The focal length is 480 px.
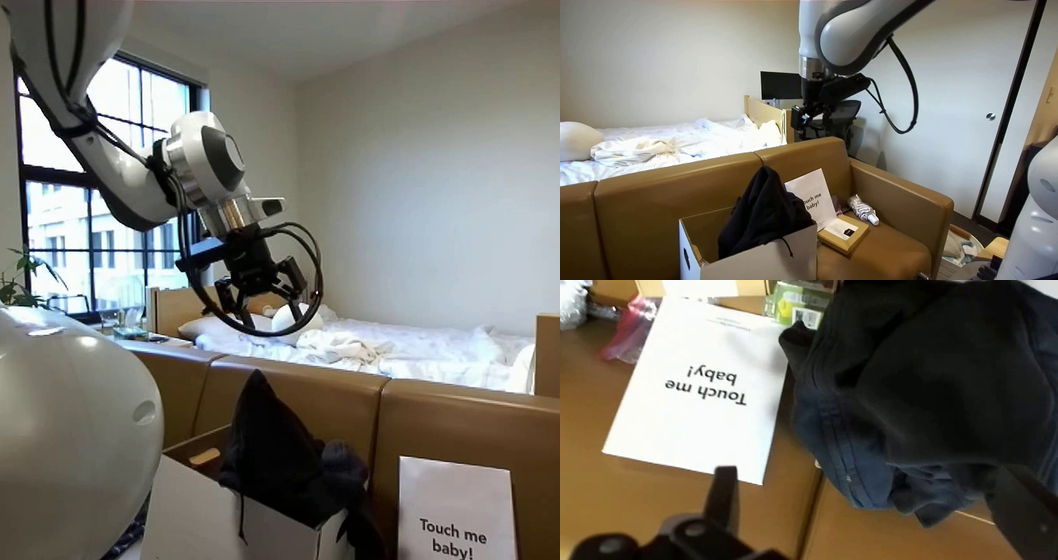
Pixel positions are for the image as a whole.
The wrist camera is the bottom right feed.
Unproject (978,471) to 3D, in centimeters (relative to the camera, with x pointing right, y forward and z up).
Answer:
(12.0, 34.6, -3.7)

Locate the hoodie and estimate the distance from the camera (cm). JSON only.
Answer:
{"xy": [953, 385], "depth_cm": 37.6}

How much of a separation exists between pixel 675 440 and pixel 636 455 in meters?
0.058

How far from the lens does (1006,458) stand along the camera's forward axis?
0.319m

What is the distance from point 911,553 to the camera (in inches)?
25.21

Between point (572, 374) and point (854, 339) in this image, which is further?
point (572, 374)

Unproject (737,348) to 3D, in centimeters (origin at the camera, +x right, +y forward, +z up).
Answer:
(-11.6, 76.4, 11.5)

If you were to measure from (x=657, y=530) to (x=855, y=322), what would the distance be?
383 millimetres

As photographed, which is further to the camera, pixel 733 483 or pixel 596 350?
pixel 596 350

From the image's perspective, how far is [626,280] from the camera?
81.5 centimetres

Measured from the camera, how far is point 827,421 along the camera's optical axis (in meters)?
0.554

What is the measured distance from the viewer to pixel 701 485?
0.663 m

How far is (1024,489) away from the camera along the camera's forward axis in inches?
5.78

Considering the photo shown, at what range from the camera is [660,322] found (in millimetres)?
767

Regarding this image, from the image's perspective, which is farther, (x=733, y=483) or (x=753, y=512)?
(x=753, y=512)

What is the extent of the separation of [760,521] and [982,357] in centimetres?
39.9

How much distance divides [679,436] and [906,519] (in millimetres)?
344

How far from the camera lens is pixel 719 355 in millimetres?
754
